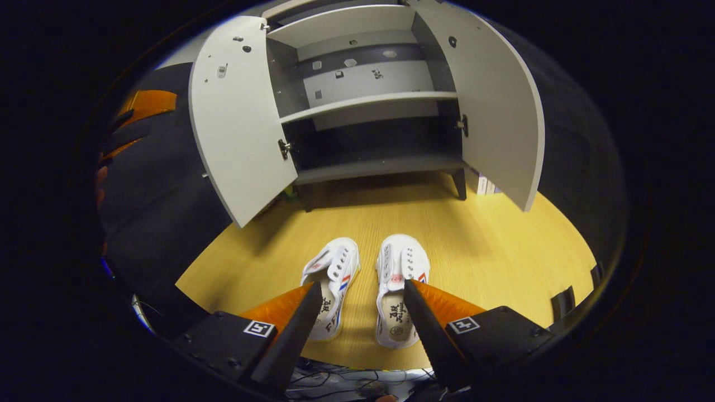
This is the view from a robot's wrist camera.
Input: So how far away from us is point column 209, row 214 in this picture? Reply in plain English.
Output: The distance from the camera to point column 209, row 214 is 856 mm.
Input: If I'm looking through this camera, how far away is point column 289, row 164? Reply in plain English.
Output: The distance from the camera to point column 289, row 164 is 479 mm.
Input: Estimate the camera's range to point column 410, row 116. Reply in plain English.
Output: The range from the camera to point column 410, row 116 is 615 mm.
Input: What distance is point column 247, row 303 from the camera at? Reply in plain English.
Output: Measured from the camera, point column 247, row 303 is 297 mm away.
